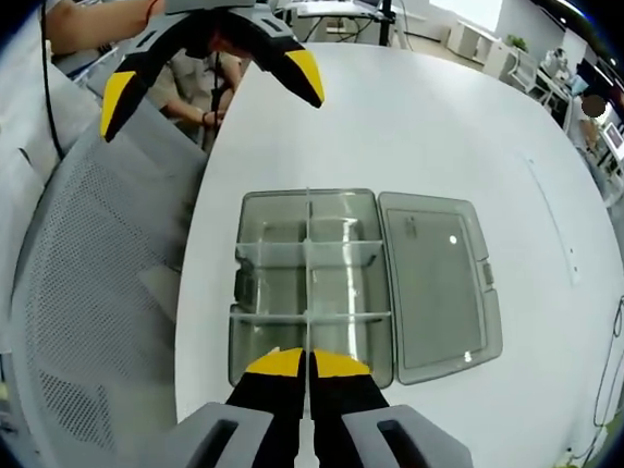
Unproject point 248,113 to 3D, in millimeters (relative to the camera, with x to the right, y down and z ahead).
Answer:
(-102, -199, 333)

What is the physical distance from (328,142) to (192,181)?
0.188 m

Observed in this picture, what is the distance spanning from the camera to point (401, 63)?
0.442m

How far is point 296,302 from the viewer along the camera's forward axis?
0.198m

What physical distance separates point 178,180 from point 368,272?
24.8 centimetres

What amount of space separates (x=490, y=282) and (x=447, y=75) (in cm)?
57.9

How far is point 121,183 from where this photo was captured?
182 mm

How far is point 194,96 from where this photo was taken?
27.40 inches

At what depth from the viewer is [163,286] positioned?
0.697 ft

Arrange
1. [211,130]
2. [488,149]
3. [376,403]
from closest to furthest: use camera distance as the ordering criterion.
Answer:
[376,403], [488,149], [211,130]

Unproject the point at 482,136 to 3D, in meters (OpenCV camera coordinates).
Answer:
(0.314, -0.185, 0.310)

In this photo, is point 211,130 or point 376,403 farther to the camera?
point 211,130

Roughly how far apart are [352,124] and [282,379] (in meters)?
0.325

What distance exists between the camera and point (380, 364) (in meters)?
0.146

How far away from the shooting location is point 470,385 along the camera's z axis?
150mm

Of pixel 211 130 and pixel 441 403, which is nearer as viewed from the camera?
pixel 441 403

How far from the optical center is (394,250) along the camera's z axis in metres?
0.187

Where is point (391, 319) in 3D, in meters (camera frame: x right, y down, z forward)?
(0.057, 0.060, 0.150)

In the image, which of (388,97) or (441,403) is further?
(388,97)

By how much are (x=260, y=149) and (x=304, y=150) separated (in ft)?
0.192

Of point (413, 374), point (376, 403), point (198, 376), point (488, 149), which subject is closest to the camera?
point (376, 403)

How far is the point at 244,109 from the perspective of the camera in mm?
341

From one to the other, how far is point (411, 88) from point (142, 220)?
509 millimetres
